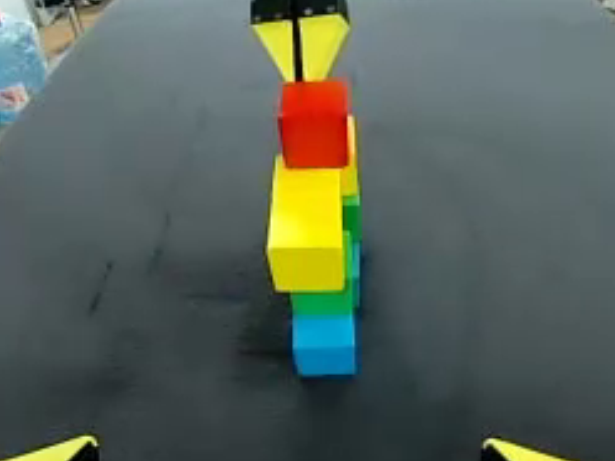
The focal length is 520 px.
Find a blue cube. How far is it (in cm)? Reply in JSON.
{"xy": [321, 338], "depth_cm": 25.1}
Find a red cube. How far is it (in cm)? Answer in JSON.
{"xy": [316, 107], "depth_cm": 22.6}
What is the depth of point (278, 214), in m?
0.226
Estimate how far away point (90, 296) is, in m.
0.322
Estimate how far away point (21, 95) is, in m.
1.852
